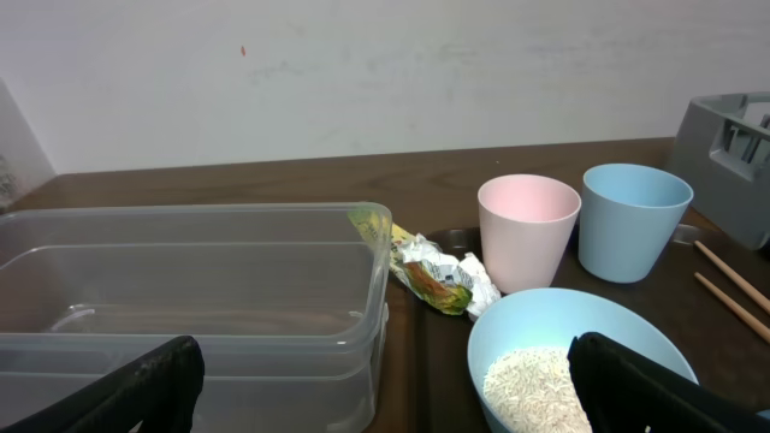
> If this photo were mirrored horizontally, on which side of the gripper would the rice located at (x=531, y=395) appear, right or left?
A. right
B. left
B
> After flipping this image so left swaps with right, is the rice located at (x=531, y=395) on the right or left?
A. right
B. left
B
